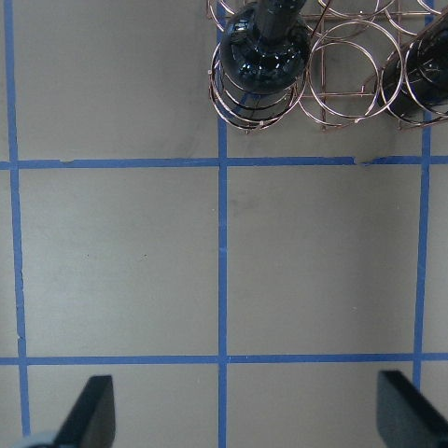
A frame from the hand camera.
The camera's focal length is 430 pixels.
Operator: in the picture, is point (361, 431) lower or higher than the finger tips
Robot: lower
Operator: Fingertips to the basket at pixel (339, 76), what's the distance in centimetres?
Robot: 43.3 centimetres
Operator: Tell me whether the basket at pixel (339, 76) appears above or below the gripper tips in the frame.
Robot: above
